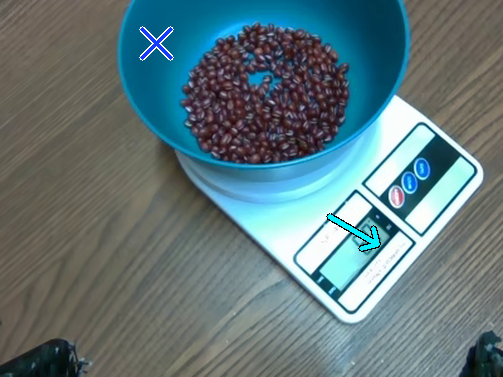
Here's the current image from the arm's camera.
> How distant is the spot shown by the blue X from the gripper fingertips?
9.5 inches
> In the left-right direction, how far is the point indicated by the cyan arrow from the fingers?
2.7 inches to the right
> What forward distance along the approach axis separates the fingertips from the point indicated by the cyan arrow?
6.8 inches
